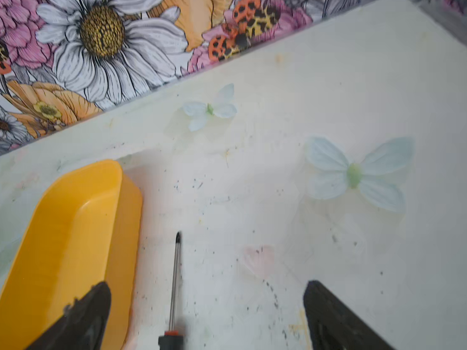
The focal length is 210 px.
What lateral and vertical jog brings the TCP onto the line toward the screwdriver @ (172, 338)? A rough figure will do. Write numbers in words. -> one inch to the left, six inches down
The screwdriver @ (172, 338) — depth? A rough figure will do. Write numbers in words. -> eight inches
